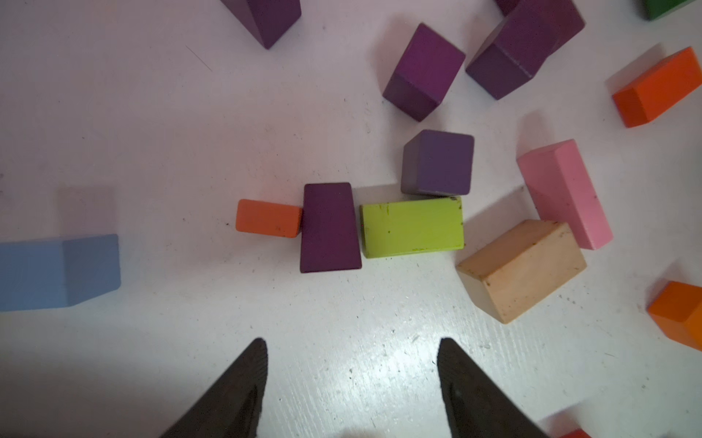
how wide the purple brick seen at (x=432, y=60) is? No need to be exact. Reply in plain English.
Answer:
3 centimeters or so.
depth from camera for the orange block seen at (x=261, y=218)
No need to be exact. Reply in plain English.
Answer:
The orange block seen at (x=261, y=218) sits about 12 centimeters away.
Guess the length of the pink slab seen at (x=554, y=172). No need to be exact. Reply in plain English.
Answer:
6 centimeters, roughly.
